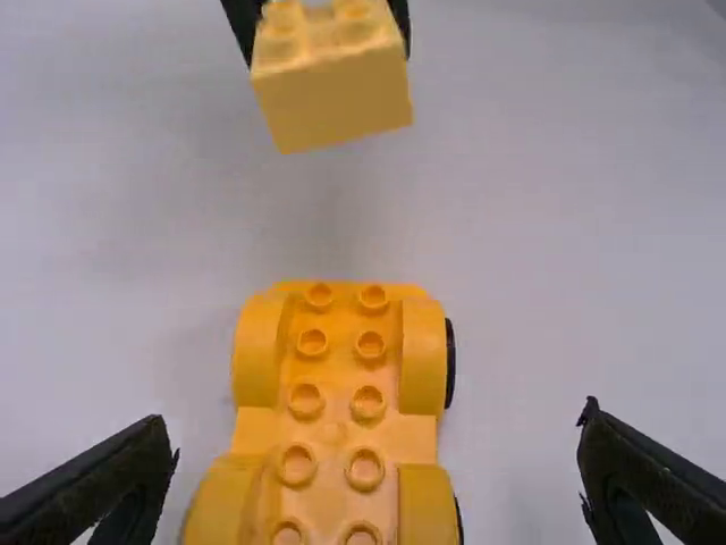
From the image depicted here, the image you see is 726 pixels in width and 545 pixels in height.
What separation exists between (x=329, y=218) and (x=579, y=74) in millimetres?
189

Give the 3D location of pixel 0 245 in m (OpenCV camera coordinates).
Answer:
(-0.150, -0.013, 0.177)

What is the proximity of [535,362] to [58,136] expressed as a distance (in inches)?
9.69

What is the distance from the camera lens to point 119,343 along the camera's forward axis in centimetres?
15.1

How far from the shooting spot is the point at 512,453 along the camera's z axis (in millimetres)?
131

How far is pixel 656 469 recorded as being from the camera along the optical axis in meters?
0.069

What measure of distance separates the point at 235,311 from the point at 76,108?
0.553 feet

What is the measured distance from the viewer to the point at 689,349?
15.2cm

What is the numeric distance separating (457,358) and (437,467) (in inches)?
1.96

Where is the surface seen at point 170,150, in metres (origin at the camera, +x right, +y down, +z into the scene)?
(-0.099, -0.062, 0.215)

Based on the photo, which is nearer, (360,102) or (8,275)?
(360,102)

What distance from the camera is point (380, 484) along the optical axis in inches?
4.06

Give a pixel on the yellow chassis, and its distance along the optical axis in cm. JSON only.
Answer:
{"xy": [334, 425], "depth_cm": 11.0}

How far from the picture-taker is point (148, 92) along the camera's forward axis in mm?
246

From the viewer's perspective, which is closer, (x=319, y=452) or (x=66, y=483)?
(x=66, y=483)

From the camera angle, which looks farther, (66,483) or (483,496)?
(483,496)

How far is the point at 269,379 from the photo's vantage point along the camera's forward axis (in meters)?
0.114

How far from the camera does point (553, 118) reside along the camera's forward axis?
9.27 inches
